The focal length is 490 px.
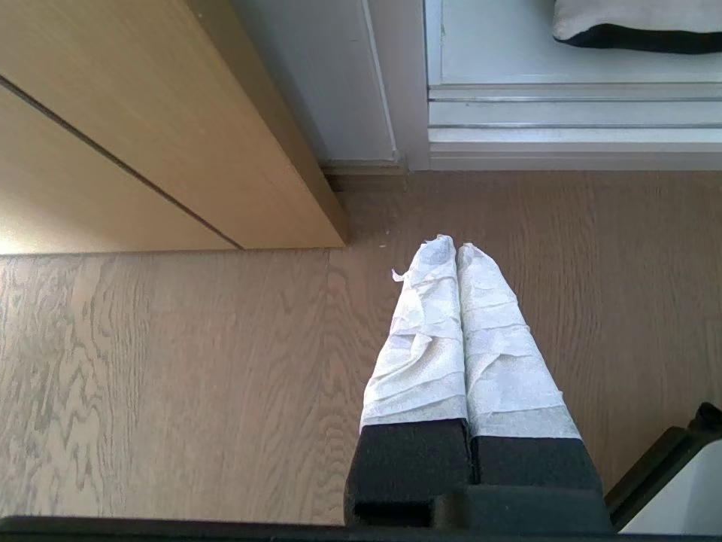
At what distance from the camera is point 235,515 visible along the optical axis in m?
0.682

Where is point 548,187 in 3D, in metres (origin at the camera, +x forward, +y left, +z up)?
(0.734, -0.289, 0.128)

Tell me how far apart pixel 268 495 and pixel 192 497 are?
0.108m

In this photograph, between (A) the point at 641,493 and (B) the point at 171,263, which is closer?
(A) the point at 641,493

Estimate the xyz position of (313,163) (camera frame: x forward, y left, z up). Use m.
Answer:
(0.539, 0.049, 0.116)

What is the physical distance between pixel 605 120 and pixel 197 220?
22.33 inches

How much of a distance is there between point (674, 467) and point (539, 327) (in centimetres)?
29.6

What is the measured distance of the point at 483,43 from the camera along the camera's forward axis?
71.8cm

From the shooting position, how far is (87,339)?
0.775 metres

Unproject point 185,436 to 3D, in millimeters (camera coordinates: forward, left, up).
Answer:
(718, 247, -236)

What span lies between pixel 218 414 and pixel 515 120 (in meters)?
0.598

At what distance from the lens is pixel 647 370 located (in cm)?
65.4

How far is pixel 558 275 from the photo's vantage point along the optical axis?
70.2 centimetres

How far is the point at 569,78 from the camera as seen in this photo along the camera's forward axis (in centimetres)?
69.3

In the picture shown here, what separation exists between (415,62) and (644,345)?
0.497m

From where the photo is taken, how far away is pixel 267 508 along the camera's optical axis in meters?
0.679

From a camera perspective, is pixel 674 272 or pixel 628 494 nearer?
pixel 628 494

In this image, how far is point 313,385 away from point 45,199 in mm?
393

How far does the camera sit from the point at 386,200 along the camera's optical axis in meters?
0.766

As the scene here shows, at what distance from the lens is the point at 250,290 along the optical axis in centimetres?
75.4

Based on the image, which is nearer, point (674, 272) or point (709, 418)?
point (709, 418)
